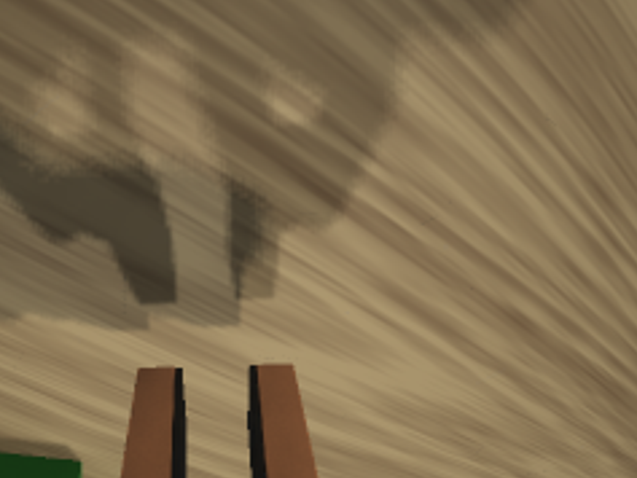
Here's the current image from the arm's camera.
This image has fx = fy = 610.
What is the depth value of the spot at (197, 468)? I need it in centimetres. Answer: 21.7
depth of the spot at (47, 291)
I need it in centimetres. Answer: 15.1
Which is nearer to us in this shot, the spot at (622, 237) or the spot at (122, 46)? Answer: spot at (122, 46)
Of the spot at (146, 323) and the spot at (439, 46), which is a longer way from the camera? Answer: spot at (146, 323)
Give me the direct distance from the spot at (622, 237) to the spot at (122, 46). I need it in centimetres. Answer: 15.4
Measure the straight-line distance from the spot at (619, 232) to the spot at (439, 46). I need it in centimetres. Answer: 9.1
